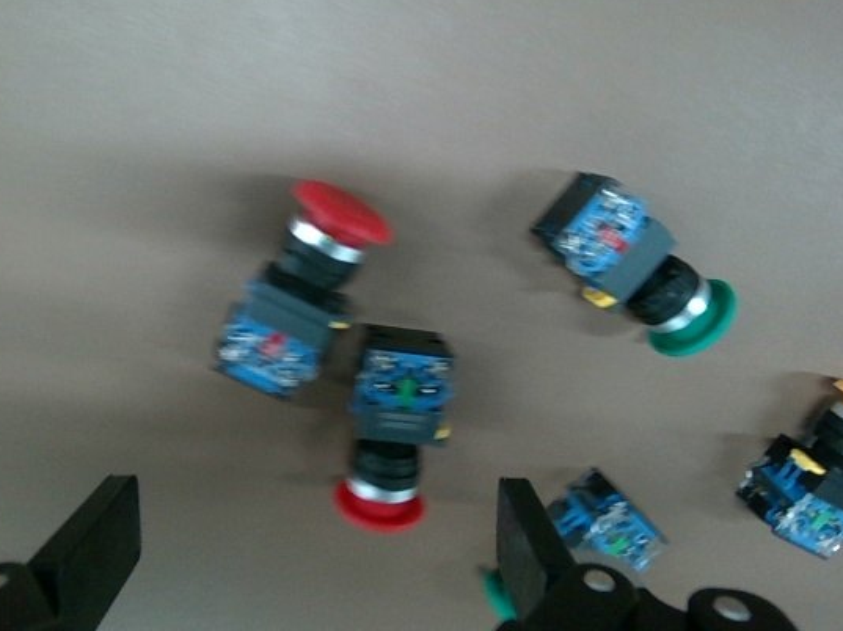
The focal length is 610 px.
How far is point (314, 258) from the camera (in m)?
0.221
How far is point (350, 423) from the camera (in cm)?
27.0
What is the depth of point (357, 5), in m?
0.227
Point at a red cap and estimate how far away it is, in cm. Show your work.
Location: (333, 211)
Endpoints: (295, 185), (384, 244)
Apparent size = sqrt((384 - 295)^2 + (244 - 185)^2) = 107 px
Physical size ≈ 3.9 cm
Distance = focal length * physical size / apparent size = 610 * 3.9 / 107 = 22.2 cm
